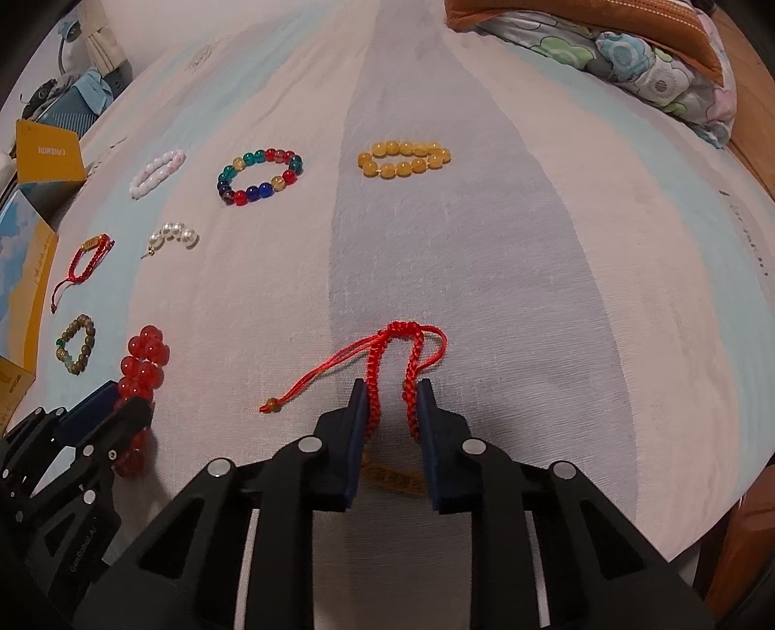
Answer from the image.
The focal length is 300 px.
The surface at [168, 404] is 0.0 centimeters above the bed.
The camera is 12.6 centimeters above the bed.
